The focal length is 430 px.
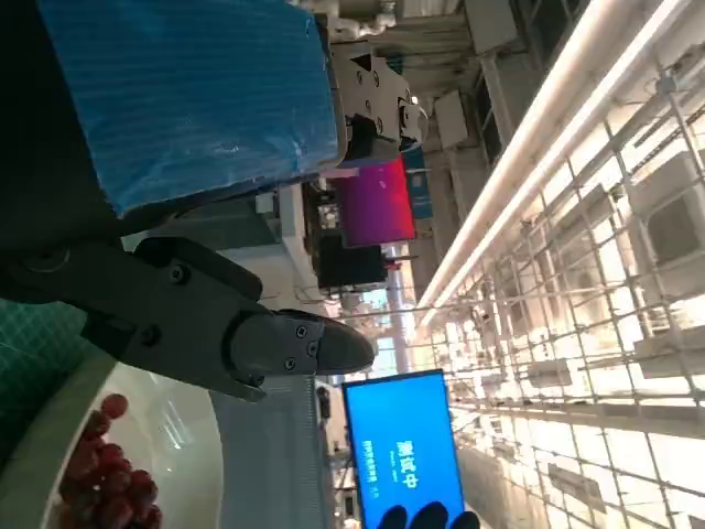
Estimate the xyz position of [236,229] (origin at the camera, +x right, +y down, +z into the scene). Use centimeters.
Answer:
(-49.5, -16.2, 186.3)

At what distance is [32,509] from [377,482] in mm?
1245

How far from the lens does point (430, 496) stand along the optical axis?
1295 mm

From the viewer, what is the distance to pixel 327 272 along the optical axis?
88.14 inches

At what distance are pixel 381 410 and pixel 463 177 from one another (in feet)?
16.188

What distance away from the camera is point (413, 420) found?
4.385 feet

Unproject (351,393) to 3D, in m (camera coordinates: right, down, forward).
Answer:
(0.003, 0.397, 1.355)

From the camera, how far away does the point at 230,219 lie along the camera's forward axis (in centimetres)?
187.3

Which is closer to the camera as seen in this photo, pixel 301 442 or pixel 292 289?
pixel 301 442

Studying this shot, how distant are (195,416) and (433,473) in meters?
1.063

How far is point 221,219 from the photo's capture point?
1.877 m

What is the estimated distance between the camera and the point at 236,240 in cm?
185.5

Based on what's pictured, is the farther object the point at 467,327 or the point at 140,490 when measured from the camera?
the point at 467,327

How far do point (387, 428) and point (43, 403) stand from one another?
46.46 inches

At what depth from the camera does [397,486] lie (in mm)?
1306

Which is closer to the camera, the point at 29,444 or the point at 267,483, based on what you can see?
the point at 29,444

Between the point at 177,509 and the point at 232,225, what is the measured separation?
155.1 cm

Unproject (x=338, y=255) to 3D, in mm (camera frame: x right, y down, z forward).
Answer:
(-64, -63, 2245)

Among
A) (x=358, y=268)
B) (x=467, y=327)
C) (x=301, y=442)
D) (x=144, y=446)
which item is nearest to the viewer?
(x=144, y=446)

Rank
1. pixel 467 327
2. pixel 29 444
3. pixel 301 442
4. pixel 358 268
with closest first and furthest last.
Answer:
pixel 29 444 → pixel 301 442 → pixel 358 268 → pixel 467 327

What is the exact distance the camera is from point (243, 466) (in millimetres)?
1160

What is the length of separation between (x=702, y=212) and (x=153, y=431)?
3.417 meters

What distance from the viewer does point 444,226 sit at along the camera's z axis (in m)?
5.868
